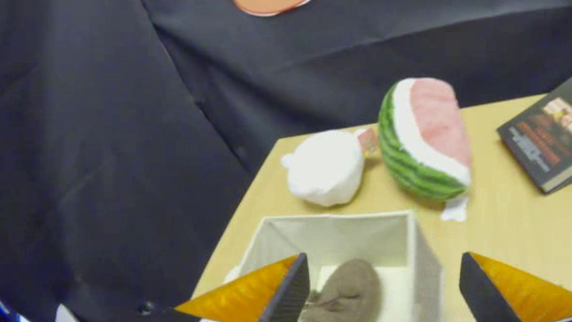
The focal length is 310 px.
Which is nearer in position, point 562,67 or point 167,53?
point 562,67

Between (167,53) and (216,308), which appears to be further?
(167,53)

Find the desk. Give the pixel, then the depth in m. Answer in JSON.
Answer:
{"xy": [567, 223], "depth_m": 0.293}

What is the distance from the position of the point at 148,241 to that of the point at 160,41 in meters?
0.70

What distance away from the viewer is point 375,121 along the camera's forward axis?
0.83 metres

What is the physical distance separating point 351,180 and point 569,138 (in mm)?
376

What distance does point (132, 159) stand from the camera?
860 mm

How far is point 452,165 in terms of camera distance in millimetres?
396

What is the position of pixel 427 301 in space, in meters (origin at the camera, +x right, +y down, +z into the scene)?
(0.126, 0.169, 0.263)

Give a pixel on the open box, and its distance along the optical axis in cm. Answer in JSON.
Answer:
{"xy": [414, 310], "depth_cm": 22.0}

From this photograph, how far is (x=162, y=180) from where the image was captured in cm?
93.0

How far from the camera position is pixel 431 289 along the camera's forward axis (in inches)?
11.36

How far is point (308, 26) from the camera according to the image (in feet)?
2.37

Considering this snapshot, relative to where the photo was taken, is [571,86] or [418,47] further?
[418,47]

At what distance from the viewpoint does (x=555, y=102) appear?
1.259 feet

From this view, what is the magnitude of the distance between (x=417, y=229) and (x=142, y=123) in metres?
0.85

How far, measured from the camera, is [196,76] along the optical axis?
0.96 metres

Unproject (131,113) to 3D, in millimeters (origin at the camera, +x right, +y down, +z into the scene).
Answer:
(-485, -136, 849)

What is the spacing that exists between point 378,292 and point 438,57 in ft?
2.01
